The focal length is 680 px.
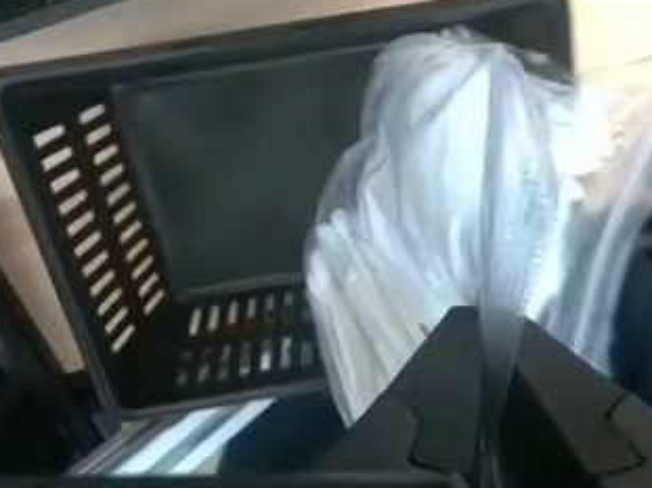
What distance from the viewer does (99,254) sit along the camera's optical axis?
241 mm

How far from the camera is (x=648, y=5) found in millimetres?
221

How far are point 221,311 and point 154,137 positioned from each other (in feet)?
0.225

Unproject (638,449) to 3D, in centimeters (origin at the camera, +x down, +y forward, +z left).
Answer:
(1.9, 5.9, -2.9)

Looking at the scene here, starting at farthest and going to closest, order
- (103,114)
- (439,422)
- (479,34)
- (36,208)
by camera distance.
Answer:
(103,114)
(36,208)
(479,34)
(439,422)

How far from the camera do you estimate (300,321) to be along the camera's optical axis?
252 mm

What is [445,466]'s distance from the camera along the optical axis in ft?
0.194

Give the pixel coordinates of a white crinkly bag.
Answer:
(414,329)

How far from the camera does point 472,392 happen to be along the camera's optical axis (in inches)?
2.89

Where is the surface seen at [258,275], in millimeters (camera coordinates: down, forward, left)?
(12, 270, 25)

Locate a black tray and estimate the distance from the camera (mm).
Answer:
(151, 151), 250 mm

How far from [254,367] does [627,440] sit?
0.188 m

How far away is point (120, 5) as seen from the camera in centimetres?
23.1

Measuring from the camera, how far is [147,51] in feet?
0.668

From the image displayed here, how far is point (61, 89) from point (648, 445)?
0.199 meters

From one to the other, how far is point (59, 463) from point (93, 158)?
0.358 ft

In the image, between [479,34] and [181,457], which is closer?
[479,34]

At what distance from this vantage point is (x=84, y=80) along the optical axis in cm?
20.9
